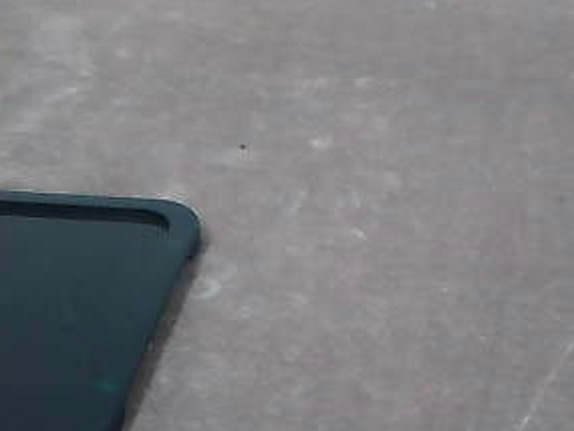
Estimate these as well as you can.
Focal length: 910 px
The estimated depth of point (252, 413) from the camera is 0.298 m.
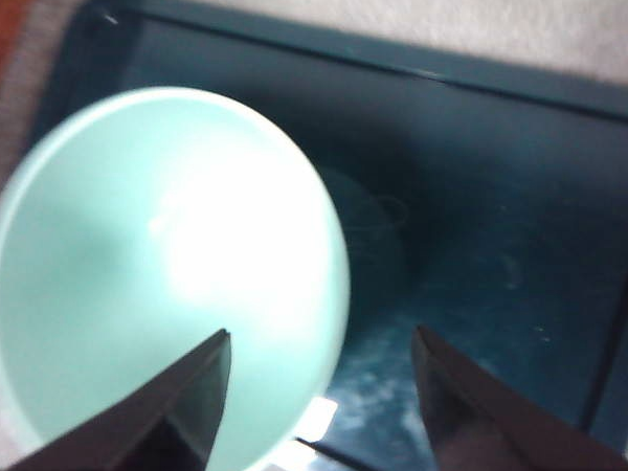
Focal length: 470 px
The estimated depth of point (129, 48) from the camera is 0.215 m.
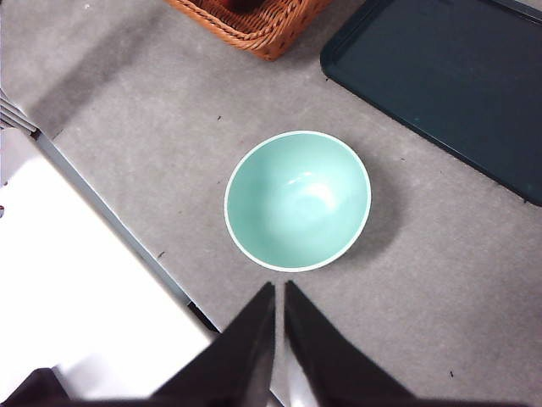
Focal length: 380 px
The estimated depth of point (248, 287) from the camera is 0.348 m.
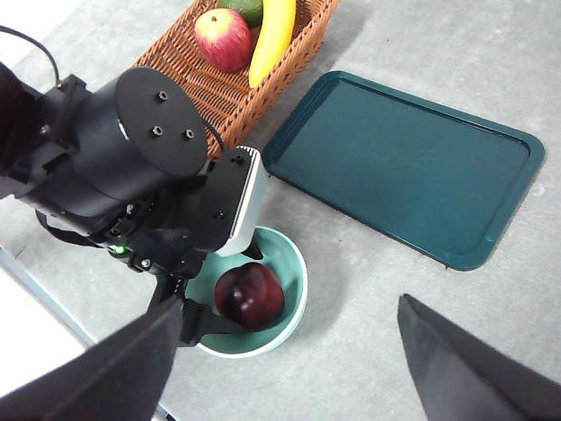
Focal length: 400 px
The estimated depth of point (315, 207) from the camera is 0.440 m.
